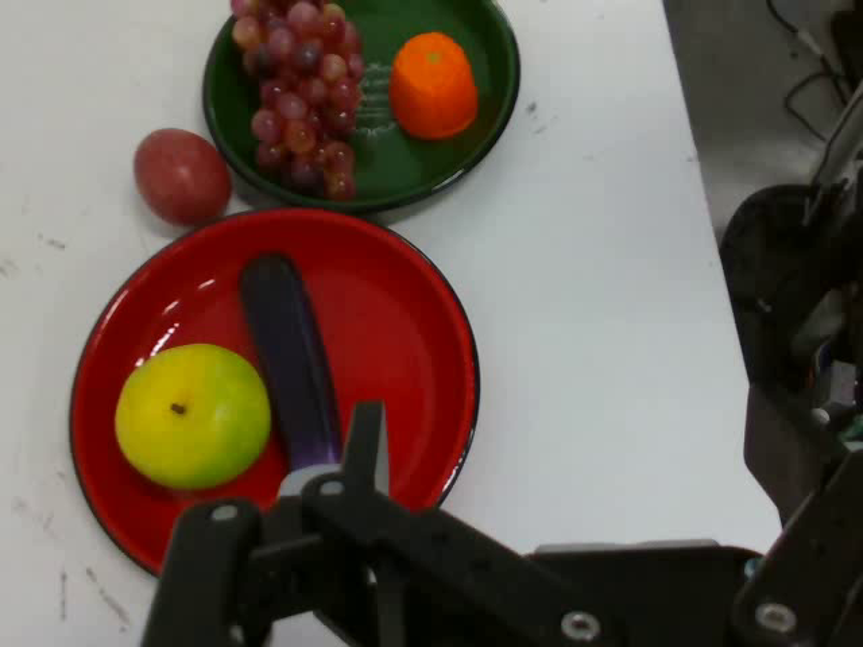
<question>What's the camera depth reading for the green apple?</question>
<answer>roughly 17.0 in</answer>
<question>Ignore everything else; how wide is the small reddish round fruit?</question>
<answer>roughly 2.1 in</answer>
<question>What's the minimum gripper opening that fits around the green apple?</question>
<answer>roughly 3.2 in</answer>
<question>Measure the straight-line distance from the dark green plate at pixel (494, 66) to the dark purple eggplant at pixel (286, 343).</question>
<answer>roughly 9.7 in</answer>
